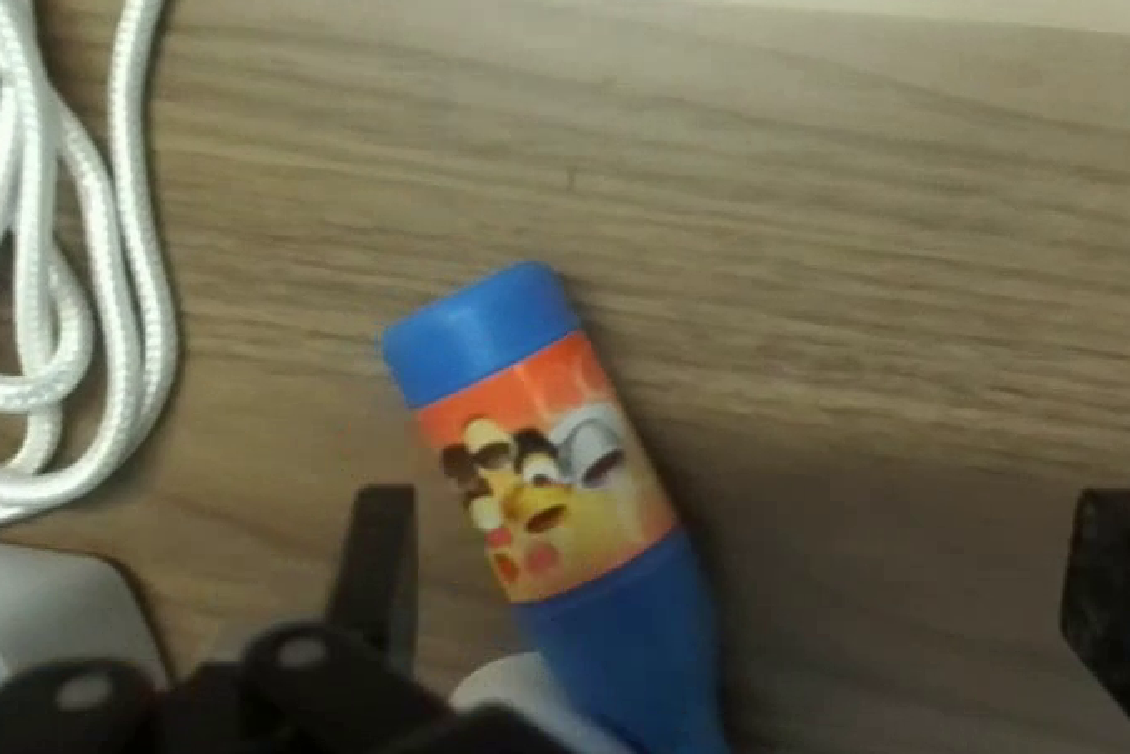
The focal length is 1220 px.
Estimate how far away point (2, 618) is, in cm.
21.4
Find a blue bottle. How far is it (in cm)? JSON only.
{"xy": [491, 360], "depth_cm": 20.2}
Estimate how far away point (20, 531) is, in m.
0.25
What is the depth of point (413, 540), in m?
0.14
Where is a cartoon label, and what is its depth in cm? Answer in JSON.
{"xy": [530, 435], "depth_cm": 20.3}
